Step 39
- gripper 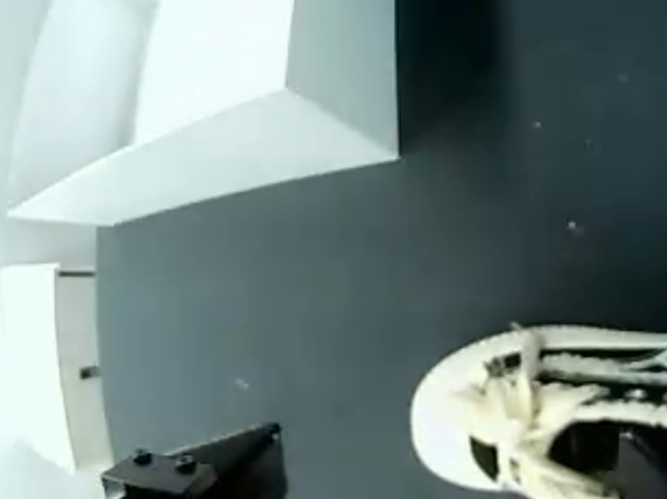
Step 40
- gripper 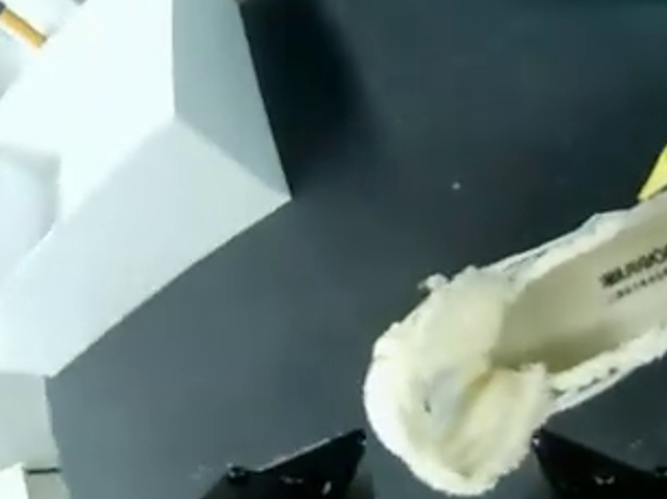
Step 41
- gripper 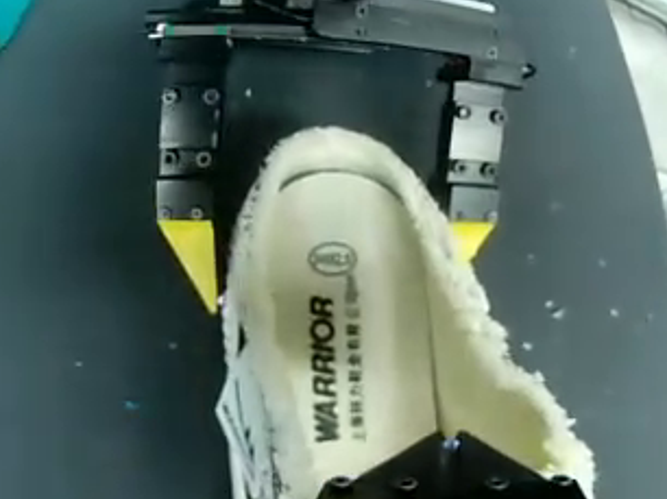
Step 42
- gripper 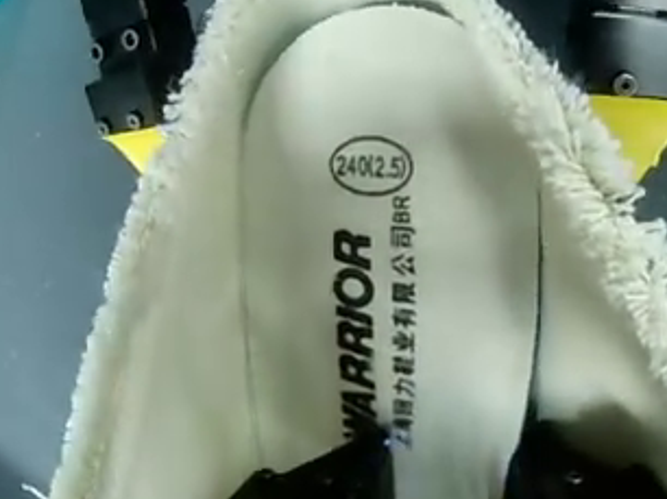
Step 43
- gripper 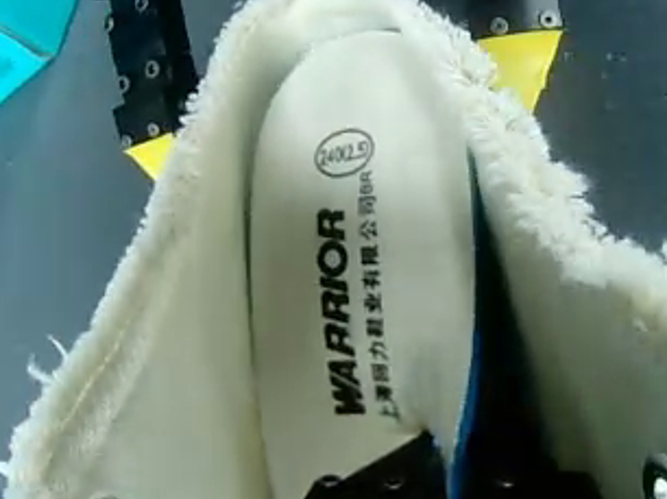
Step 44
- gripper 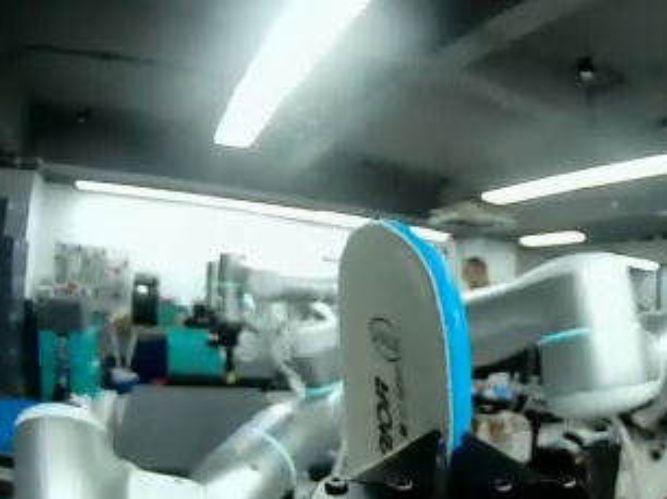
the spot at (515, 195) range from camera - 414 cm
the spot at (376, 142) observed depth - 452 cm
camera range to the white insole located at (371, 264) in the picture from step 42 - 10 cm
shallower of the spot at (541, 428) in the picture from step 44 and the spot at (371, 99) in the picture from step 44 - the spot at (541, 428) in the picture from step 44
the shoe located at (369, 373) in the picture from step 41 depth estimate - 16 cm
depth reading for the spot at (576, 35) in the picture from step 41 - 28 cm
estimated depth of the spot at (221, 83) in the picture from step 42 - 9 cm
